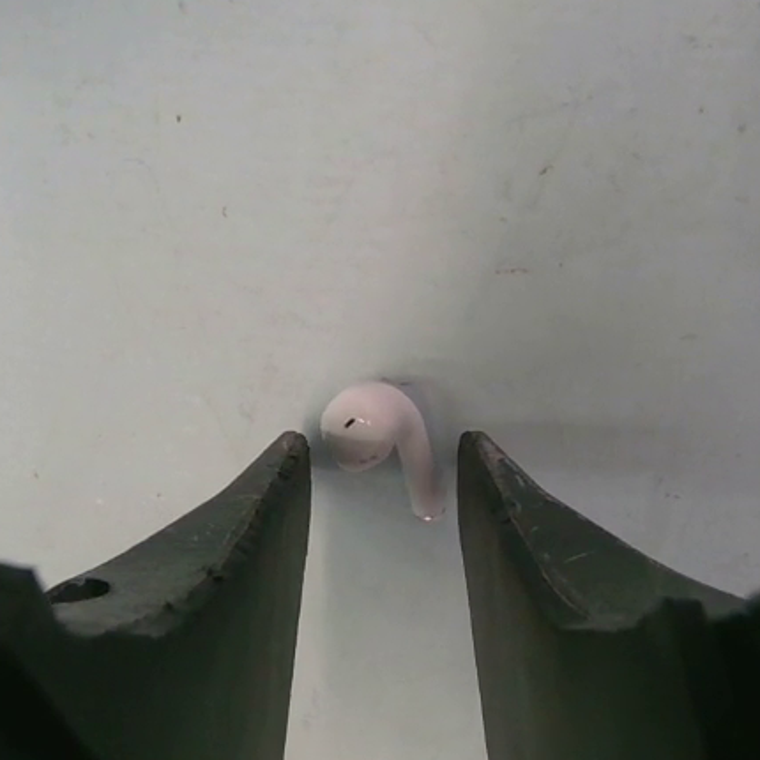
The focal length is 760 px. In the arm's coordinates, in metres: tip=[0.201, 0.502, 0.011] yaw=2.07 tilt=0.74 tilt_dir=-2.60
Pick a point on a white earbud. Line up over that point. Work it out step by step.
White earbud: at (368, 421)
Going straight down, the gripper lands at: (379, 447)
Error right in the image: about -0.002 m
Error up in the image: about 0.007 m
Image right, in the arm's axes = (cos(yaw), sin(yaw)) = (cos(2.07), sin(2.07)) = (-0.479, 0.878)
Image up, in the arm's axes = (-sin(yaw), cos(yaw)) = (-0.878, -0.479)
Move = error right * image right + error up * image up = -0.002 * (-0.479, 0.878) + 0.007 * (-0.878, -0.479) = (-0.005, -0.005) m
Target = tip + move = (0.201, 0.502) + (-0.005, -0.005) = (0.196, 0.497) m
Distance to move = sqrt((-0.005)^2 + (-0.005)^2) = 0.007 m
Lined up before the move (within 0.02 m)? 0.007 < 0.02, so yes
